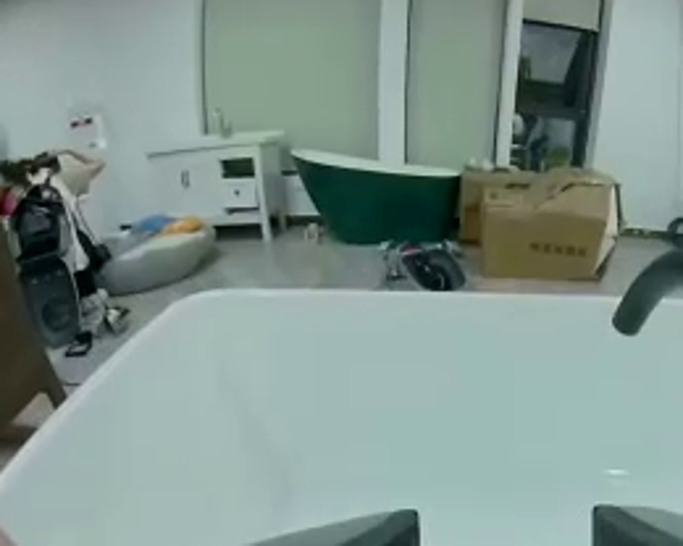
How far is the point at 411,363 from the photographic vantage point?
0.83 m

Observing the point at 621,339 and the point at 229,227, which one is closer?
the point at 621,339

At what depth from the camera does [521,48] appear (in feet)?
9.86

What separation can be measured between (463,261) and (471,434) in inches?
74.20

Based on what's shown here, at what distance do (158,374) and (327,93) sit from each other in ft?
10.45

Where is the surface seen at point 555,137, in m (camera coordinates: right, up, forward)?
(1.850, 1.315, 3.202)

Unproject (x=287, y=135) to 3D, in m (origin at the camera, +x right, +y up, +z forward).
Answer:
(-0.506, 1.200, 3.632)

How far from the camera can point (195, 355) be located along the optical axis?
86.2cm

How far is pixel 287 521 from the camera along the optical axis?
2.883ft

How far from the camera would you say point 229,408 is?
887mm

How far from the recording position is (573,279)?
2190mm

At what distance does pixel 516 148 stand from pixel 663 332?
3062mm

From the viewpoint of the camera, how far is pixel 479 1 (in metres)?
2.94

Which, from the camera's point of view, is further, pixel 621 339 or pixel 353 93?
pixel 353 93

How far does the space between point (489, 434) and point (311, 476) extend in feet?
1.47

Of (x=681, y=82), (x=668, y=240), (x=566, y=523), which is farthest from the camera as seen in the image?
(x=668, y=240)

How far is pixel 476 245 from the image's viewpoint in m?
2.87

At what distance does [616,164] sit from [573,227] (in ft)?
5.02

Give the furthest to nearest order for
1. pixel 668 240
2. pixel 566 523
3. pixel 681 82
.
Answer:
pixel 668 240 → pixel 681 82 → pixel 566 523

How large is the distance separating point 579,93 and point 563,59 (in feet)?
1.11

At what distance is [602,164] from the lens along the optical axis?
295.8 centimetres

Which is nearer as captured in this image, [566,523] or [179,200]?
[566,523]

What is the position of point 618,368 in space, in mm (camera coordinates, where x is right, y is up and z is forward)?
(600, -211, 709)
